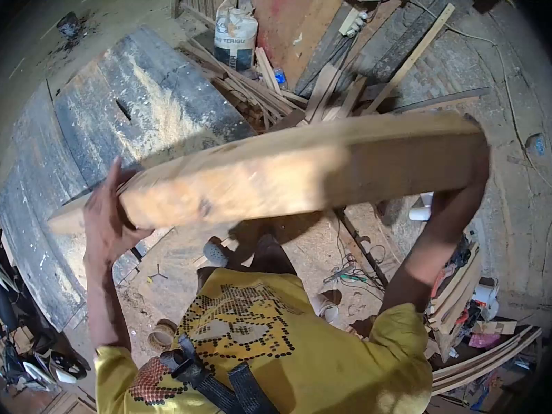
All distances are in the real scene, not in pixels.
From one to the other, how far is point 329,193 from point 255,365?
0.205 metres

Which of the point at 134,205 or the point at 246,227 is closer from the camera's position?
the point at 134,205

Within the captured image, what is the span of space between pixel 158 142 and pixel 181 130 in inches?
3.41

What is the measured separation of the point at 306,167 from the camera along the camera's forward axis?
0.185m

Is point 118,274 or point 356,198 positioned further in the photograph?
point 118,274

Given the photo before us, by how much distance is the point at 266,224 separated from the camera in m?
1.446

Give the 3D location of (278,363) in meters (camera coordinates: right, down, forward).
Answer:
(0.007, 0.176, 0.191)

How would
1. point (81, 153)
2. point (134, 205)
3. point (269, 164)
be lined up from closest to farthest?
point (269, 164), point (134, 205), point (81, 153)

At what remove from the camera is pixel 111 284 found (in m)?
0.266

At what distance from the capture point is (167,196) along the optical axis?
0.741 feet

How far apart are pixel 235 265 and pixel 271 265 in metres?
0.820

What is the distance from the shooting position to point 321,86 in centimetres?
115.0

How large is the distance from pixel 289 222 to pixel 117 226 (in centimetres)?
130.2

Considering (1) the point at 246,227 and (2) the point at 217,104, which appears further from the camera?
(1) the point at 246,227

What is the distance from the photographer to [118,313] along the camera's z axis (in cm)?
27.1

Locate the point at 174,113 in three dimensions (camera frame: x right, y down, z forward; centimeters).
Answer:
(-33.2, -31.3, 59.4)

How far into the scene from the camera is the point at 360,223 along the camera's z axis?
162.8cm

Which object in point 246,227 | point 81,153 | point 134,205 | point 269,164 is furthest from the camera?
point 246,227

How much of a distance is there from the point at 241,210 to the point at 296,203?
0.199 feet

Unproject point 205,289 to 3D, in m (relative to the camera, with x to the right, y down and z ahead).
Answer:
(-0.169, 0.202, 0.465)

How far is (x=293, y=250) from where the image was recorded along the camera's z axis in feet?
4.932

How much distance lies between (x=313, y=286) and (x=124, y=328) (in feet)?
4.680

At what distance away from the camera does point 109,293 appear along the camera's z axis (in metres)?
0.256
